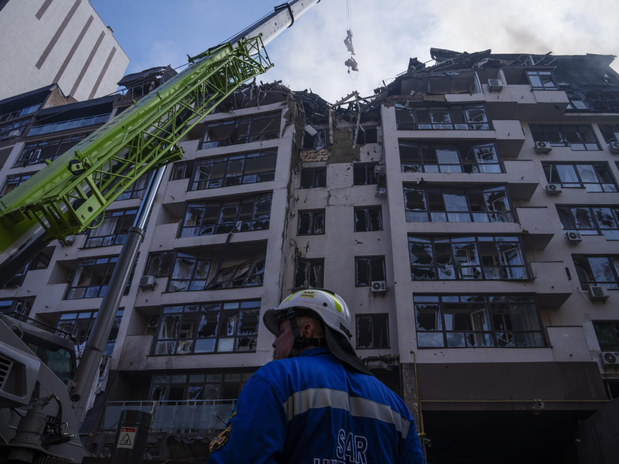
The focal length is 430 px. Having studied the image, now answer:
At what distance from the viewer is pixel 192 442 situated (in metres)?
15.3

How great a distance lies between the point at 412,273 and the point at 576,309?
755cm

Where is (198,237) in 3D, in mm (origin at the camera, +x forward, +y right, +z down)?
(21996, -5709, 302)

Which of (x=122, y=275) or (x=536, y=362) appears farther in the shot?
(x=536, y=362)

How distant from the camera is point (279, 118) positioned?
26.1m

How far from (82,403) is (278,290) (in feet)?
37.4

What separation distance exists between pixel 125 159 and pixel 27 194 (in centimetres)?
334

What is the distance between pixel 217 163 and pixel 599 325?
69.0ft

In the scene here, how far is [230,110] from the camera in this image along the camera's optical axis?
27.0 meters

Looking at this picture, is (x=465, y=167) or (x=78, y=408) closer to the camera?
(x=78, y=408)

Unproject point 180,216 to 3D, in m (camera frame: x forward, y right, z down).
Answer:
(24.89, -7.46, -0.90)

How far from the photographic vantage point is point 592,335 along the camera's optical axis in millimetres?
18055

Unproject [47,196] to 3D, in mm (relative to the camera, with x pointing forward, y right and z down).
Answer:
(8167, -4952, -673)

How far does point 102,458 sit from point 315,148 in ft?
62.6

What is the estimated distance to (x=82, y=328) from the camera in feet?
70.5

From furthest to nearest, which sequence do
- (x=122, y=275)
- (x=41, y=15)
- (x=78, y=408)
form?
(x=41, y=15) > (x=122, y=275) > (x=78, y=408)

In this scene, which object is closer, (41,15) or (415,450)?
(415,450)

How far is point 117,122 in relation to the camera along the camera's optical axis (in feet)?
35.2

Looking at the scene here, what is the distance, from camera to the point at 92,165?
31.0ft

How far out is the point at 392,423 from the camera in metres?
2.67

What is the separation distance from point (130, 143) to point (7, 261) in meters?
5.08

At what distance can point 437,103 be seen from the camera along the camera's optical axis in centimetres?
2463

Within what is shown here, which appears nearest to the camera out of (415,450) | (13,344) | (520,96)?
(415,450)
